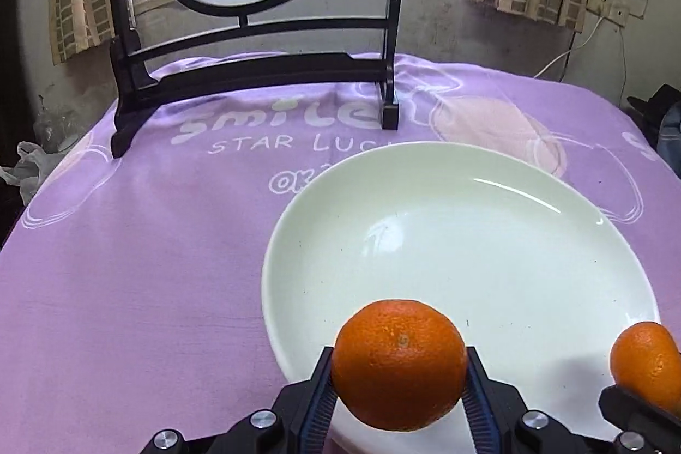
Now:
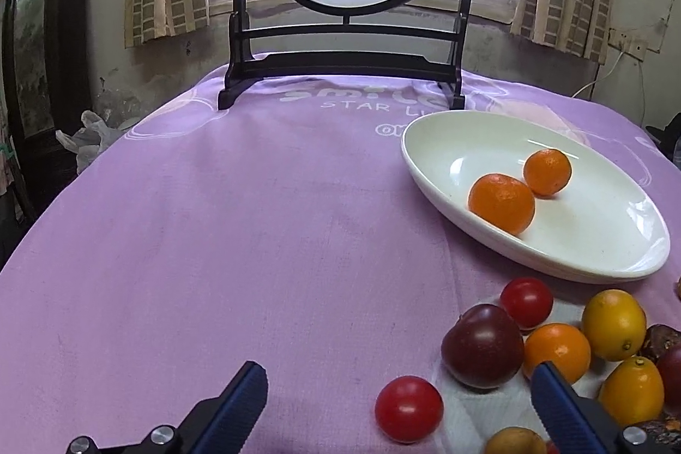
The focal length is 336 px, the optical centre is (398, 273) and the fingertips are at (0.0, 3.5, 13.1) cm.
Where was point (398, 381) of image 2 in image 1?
out of view
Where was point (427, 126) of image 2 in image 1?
[324, 188]
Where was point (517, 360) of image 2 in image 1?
out of view
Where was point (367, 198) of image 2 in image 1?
[237, 334]
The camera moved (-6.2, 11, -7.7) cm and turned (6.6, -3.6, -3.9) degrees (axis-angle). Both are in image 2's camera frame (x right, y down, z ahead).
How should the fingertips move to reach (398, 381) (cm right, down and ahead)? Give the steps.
Same point in image 1: out of view, so can't triangulate
Depth ≈ 13.3 cm
Right of the camera = (x - centre x) * depth / focal length = (398 - 398) * 13.3 / 336 = 0.0 cm
Down from the camera = (y - centre y) * depth / focal length = (381 - 273) * 13.3 / 336 = 4.3 cm
From the fingertips = (right, down, depth) - fingertips = (0.0, 4.3, 13.3) - (0.0, 3.5, 13.1) = (0.0, 0.8, 0.2) cm
Between the fingers? yes
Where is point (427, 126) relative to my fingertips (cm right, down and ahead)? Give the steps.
Same point in image 1: (324, 188)
Lens distortion: too large to triangulate
Depth ≈ 29.6 cm
Right of the camera ≈ 2.8 cm
Down from the camera ≈ -14.0 cm
From the fingertips = (right, down, depth) - fingertips = (2.8, -14.0, 29.6) - (0.0, 3.5, 13.1) = (2.8, -17.5, 16.5) cm
Between the fingers? no
